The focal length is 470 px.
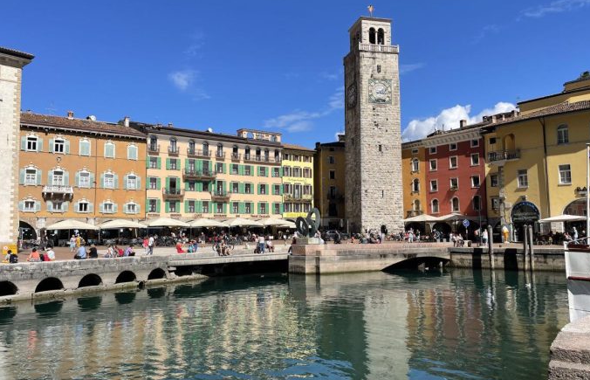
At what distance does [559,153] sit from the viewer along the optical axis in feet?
137

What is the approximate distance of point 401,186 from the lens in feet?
184

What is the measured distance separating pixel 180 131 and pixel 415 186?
28.9 m

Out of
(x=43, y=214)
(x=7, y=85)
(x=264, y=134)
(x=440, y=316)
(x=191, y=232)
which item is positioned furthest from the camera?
(x=264, y=134)

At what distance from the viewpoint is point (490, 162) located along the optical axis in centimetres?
4839

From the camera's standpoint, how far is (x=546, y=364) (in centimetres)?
1264

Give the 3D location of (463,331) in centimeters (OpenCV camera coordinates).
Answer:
(599, 501, 1680)

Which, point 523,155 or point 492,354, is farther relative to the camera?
point 523,155

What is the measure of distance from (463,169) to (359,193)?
11.8 metres

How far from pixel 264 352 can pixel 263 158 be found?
46.3 metres

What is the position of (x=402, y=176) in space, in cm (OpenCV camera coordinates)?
(1364, -166, 6001)

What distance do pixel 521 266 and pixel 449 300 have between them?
1457 cm

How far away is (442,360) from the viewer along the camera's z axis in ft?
44.1

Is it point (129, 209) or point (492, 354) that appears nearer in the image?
point (492, 354)

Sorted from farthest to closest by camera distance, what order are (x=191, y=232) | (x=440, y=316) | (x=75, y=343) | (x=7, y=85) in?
(x=191, y=232)
(x=7, y=85)
(x=440, y=316)
(x=75, y=343)

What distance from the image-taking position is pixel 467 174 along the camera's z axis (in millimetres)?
52343

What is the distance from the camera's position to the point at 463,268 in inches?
1544

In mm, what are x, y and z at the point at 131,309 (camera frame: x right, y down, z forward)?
(-7676, 5608, 22092)

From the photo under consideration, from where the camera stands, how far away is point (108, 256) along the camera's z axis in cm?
3068

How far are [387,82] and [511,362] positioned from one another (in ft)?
156

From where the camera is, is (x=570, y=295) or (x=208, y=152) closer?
(x=570, y=295)

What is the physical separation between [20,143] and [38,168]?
8.52 ft

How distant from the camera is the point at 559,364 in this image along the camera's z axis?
567 cm
